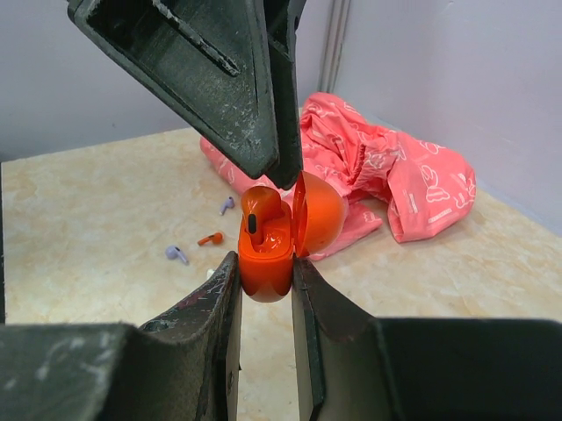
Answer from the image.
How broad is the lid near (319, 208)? around 1.9 cm
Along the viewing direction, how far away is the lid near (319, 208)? around 12.0 cm
